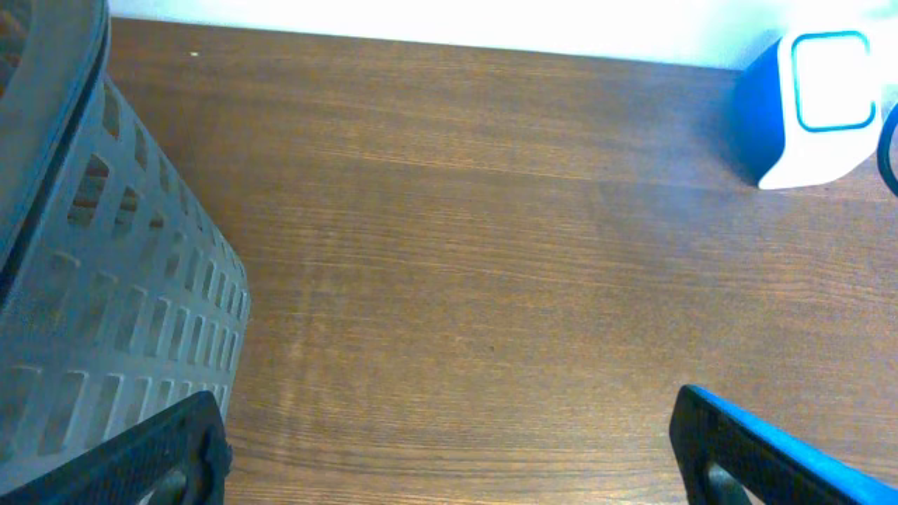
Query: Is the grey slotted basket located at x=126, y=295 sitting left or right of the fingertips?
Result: left
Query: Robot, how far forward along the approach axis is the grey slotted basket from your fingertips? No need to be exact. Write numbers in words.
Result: ten centimetres
